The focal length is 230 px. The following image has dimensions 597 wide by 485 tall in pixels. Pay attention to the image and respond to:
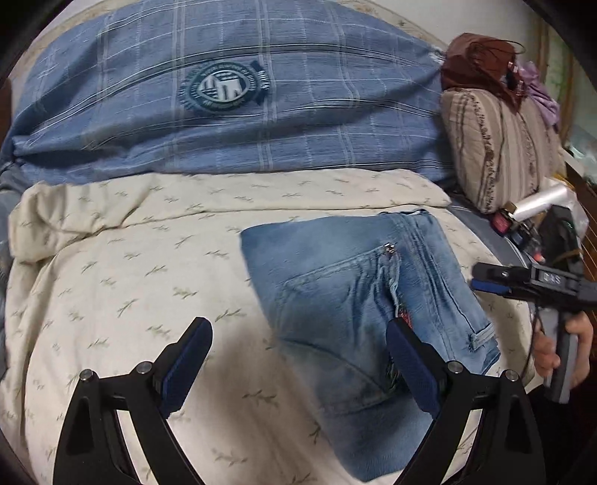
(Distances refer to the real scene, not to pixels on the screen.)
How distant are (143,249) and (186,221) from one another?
2.74 inches

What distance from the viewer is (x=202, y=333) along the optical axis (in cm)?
9.9

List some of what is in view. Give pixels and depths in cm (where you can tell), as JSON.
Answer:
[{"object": "striped pillow", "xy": [500, 146]}, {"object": "blue plaid quilt", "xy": [224, 112], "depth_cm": 30.0}]

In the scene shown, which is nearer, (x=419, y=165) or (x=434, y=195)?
(x=434, y=195)

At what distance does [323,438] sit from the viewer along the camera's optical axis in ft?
0.434

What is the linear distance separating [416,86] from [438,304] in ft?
1.725

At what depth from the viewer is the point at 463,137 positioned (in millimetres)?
363

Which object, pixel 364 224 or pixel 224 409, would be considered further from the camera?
pixel 364 224

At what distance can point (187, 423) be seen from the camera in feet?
0.404

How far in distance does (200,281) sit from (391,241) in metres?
0.186

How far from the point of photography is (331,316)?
0.149m

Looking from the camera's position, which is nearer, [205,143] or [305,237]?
[305,237]

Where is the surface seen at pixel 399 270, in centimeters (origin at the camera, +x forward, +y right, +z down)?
(17.2, 8.3, 1.1)

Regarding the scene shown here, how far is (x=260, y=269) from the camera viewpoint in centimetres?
18.7

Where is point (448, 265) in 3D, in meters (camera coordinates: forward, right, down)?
(0.196, 0.153, 0.009)

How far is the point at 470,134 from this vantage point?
34.0cm

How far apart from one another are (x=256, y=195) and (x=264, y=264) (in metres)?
0.165

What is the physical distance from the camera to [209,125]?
0.301m
